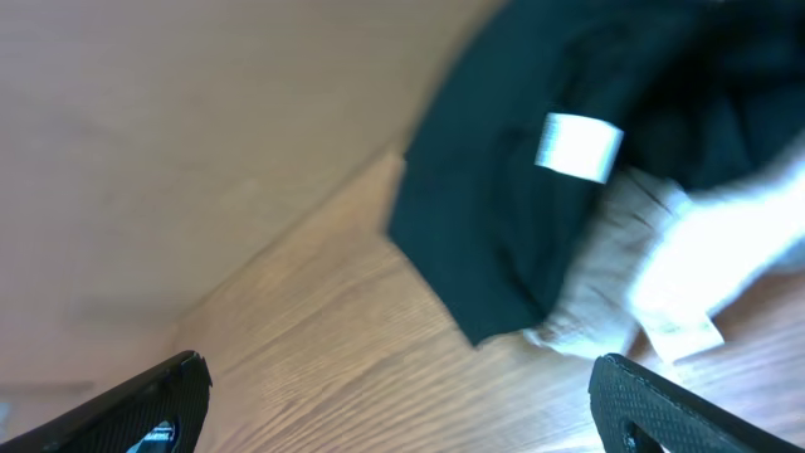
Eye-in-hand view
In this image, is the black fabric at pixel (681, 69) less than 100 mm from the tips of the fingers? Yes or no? no
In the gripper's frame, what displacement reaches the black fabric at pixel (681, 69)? 140 mm right, then 58 mm up, then 145 mm forward
